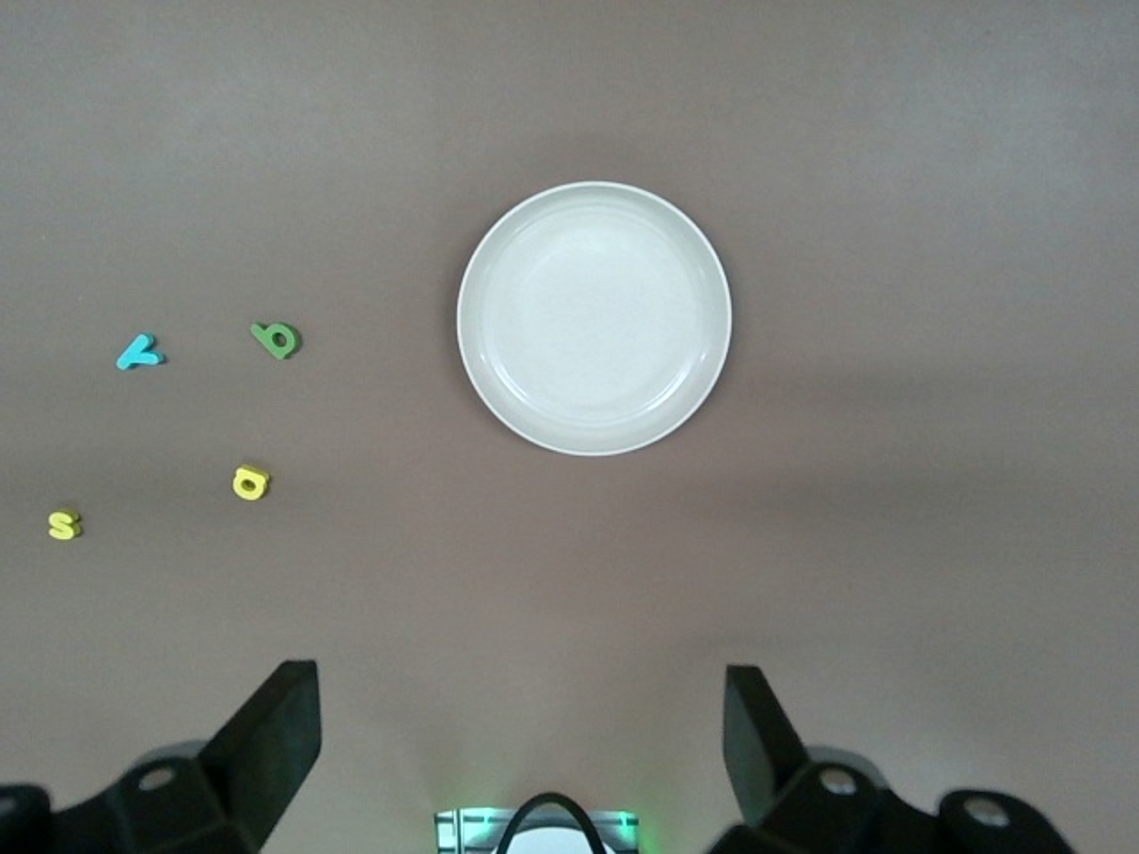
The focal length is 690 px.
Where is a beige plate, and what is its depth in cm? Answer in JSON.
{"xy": [595, 321], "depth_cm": 51.7}
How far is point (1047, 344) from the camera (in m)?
0.523
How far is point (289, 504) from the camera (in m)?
0.568
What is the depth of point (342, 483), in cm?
56.2
